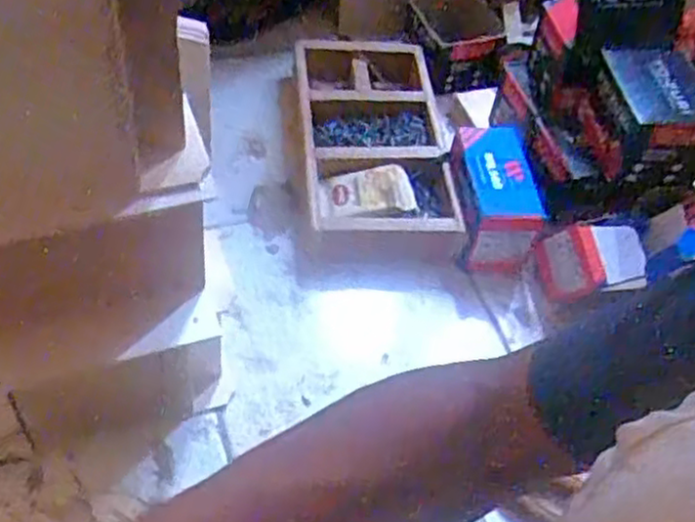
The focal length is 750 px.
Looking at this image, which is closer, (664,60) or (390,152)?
(664,60)

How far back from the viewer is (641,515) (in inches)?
10.46

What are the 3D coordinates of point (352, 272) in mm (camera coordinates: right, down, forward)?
(6, 12, 814)

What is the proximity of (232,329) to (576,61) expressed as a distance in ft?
1.569

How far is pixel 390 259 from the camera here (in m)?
0.808

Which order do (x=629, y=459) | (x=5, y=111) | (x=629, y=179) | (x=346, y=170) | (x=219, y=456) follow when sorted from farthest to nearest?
(x=346, y=170), (x=629, y=179), (x=219, y=456), (x=5, y=111), (x=629, y=459)

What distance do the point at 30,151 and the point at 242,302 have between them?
1.322 ft

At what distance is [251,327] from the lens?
0.757 meters

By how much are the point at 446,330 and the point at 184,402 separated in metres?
0.293

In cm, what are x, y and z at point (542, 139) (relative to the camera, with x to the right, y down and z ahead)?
(21.1, -13.2, 82.0)

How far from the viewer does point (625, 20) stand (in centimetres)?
79.8

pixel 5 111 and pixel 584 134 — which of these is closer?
pixel 5 111

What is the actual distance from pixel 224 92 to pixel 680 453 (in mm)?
766

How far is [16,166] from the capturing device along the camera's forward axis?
15.25 inches

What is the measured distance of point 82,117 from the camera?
38.4cm

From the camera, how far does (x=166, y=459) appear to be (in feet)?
2.160

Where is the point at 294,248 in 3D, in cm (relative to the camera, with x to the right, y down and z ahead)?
(-5.9, -1.4, 83.0)

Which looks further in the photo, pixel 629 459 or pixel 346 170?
pixel 346 170

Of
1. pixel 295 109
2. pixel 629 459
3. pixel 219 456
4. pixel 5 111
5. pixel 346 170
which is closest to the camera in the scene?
pixel 629 459

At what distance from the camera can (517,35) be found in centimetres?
96.2

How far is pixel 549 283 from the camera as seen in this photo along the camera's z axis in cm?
80.3

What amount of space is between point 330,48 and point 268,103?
0.382 ft

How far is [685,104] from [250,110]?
48.6 cm
